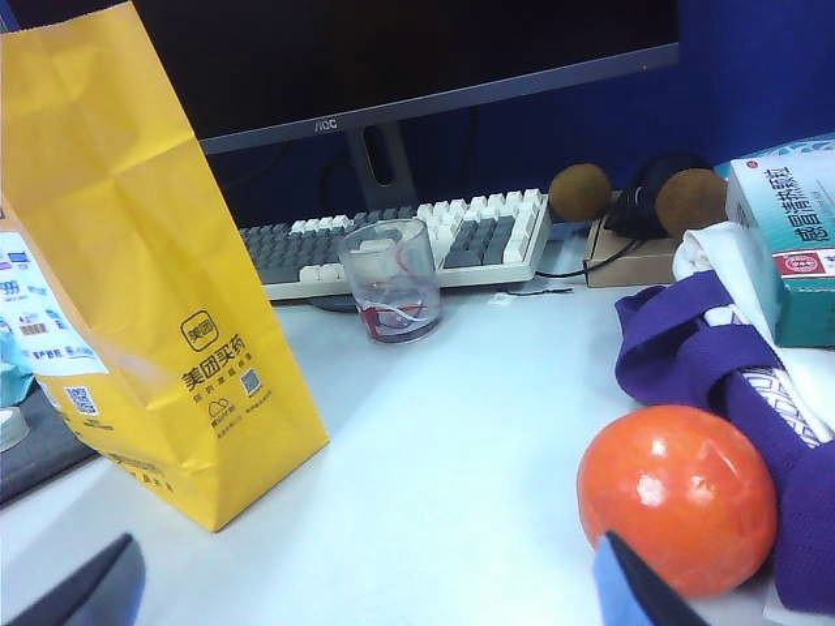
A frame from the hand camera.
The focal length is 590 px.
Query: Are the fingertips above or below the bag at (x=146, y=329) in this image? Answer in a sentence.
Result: The fingertips appear below the bag at (x=146, y=329) in the image.
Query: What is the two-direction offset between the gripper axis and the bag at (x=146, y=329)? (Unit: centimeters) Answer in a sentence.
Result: The gripper should go 14.2 cm to the left and 9.1 cm down.
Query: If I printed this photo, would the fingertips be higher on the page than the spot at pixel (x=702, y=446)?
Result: No.
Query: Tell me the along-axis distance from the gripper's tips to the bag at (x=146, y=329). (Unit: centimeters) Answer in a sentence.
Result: Along where the gripper points, the separation between its tips and the bag at (x=146, y=329) is 19.9 cm.
